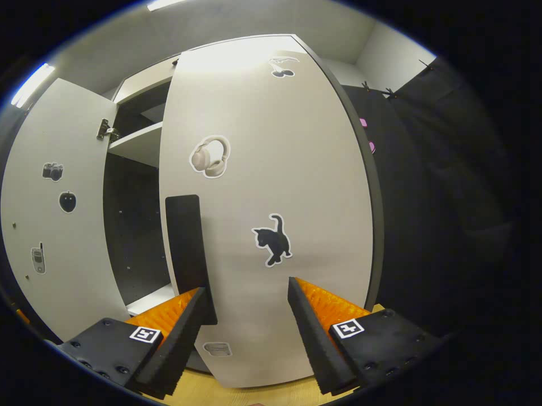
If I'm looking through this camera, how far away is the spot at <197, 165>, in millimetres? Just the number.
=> 191
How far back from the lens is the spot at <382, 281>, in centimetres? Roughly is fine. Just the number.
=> 70
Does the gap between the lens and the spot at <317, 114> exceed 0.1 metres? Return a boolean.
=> True
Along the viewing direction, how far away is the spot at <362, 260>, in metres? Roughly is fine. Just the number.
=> 0.19
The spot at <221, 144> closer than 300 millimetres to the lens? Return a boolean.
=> True
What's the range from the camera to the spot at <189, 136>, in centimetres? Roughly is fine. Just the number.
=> 19
